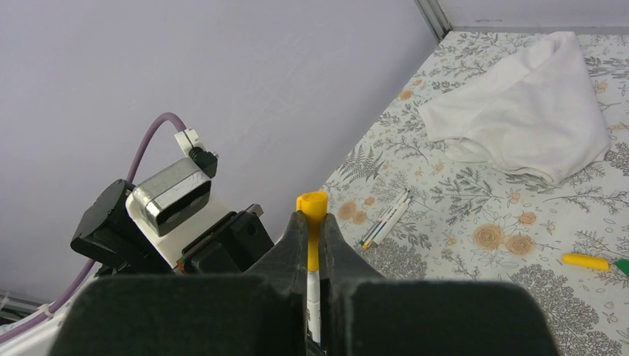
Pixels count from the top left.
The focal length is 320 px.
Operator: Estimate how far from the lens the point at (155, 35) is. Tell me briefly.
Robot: It's about 540 millimeters away.
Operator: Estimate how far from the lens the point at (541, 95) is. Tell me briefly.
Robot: It's about 479 millimeters away.
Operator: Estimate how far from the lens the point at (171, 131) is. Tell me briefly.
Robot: It's about 611 millimeters away.
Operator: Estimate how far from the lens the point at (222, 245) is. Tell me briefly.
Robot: It's about 228 millimeters away.
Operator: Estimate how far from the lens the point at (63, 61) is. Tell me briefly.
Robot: It's about 501 millimeters away.
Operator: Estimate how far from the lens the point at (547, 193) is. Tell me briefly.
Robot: It's about 435 millimeters away.
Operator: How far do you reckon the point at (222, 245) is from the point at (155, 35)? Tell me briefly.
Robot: It's about 475 millimeters.
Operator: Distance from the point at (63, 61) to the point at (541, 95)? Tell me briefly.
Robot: My estimate is 740 millimeters.
